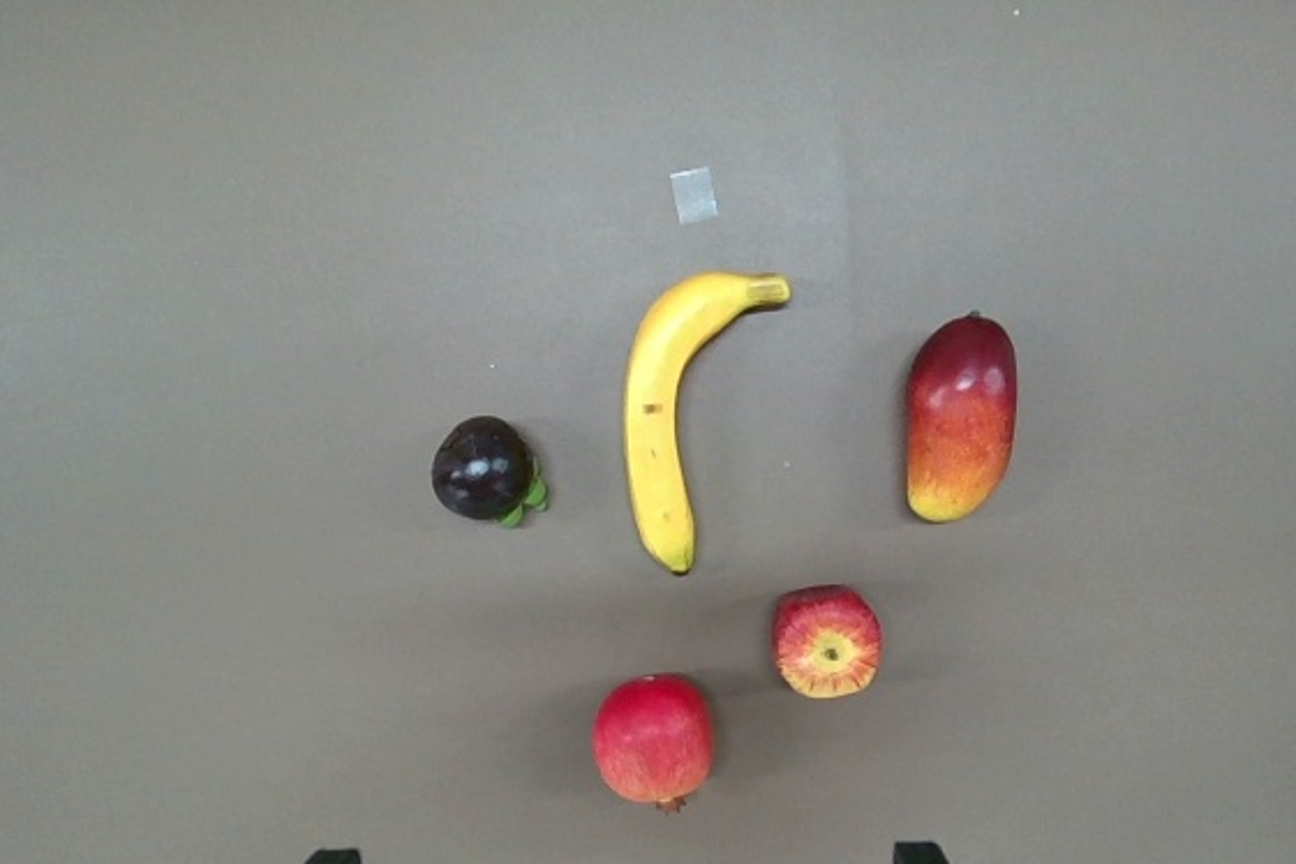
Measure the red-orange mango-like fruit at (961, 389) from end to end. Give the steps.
True size ~ 11.5 cm
Endpoints: (961, 317), (961, 516)
Apparent size = 516 - 317 = 199 px
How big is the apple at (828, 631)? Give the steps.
True size ~ 6.5 cm
Endpoints: (828, 585), (828, 696)
Apparent size = 696 - 585 = 111 px
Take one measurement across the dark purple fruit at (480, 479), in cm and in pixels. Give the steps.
True size ~ 5.8 cm
Endpoints: (444, 504), (527, 448)
Apparent size = sqrt((527 - 444)**2 + (504 - 448)**2) = 100 px
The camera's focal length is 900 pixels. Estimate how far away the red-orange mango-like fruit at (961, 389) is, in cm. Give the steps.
Depth = focal length * true size / apparent size = 900 * 11.5 / 199 = 52.0 cm
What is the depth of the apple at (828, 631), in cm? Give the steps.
Depth = focal length * true size / apparent size = 900 * 6.5 / 111 = 52.7 cm
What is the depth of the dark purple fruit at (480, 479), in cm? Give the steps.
Depth = focal length * true size / apparent size = 900 * 5.8 / 100 = 52.2 cm
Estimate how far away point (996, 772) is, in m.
0.60
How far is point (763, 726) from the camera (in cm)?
59.8
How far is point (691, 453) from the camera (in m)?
0.57
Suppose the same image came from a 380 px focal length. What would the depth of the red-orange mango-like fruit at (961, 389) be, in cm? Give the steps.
Depth = focal length * true size / apparent size = 380 * 11.5 / 199 = 22.0 cm
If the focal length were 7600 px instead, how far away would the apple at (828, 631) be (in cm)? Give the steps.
Depth = focal length * true size / apparent size = 7600 * 6.5 / 111 = 445.0 cm
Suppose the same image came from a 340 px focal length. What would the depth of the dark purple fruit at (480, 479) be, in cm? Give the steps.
Depth = focal length * true size / apparent size = 340 * 5.8 / 100 = 19.7 cm
